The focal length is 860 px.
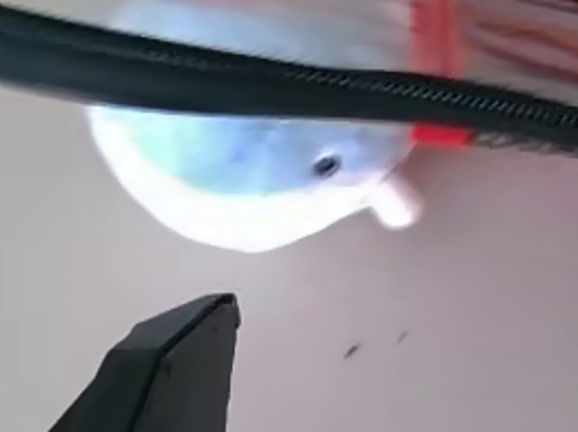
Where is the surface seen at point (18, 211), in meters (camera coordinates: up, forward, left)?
(0.001, 0.276, 0.081)

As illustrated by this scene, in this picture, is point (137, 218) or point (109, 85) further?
point (137, 218)

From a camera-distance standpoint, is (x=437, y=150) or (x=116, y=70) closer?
(x=116, y=70)

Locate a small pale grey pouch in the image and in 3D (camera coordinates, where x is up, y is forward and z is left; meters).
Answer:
(248, 174), at (0.010, 0.211, 0.009)

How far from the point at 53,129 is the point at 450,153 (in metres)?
0.13

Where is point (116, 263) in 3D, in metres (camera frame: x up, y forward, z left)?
(-0.014, 0.257, 0.049)

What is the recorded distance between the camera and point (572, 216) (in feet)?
0.77

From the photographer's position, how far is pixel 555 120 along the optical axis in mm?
152

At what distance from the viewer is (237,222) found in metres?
0.22

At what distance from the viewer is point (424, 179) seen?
0.25m

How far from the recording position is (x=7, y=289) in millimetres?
260

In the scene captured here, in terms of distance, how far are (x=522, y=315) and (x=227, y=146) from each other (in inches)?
3.42

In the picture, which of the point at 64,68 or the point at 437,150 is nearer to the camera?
the point at 64,68

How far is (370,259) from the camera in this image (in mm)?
240

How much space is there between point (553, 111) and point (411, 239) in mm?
93

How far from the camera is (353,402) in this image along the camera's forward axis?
0.22 m

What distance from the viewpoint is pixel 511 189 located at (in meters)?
0.24

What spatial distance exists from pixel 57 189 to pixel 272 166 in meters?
0.10
